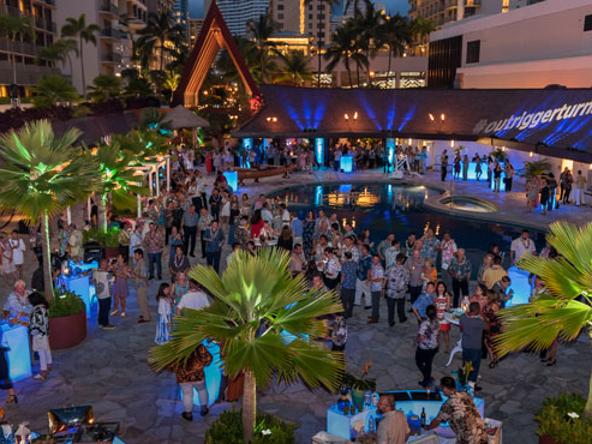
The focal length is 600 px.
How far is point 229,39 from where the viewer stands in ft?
136

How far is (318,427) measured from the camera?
9085 millimetres

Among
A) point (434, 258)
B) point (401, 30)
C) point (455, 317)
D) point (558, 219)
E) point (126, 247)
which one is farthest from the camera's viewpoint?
point (401, 30)

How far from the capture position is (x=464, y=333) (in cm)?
988

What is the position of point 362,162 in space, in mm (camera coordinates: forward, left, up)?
(39861, -4363, 3936)

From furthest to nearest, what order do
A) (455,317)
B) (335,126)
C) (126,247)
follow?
1. (335,126)
2. (126,247)
3. (455,317)

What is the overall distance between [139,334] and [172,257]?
2.05 metres

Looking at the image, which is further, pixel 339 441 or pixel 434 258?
pixel 434 258

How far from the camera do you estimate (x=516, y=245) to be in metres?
14.3

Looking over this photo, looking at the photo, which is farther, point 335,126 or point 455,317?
point 335,126

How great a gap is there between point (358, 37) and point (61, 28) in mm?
32773

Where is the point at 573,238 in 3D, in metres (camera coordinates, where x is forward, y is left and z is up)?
(7.22, -3.31, -0.19)

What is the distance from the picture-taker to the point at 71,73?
59928 millimetres

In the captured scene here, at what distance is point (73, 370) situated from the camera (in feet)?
35.5

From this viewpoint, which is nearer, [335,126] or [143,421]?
[143,421]

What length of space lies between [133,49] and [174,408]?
75.9m

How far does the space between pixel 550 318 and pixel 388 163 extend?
32818mm

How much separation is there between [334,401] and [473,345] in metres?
2.45

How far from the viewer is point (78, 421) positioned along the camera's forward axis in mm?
7253

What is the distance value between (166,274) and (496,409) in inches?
390

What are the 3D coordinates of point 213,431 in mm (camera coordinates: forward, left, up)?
(7355, 1011, -2553)

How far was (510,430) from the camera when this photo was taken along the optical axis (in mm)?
9009

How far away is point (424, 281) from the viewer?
13.2 metres
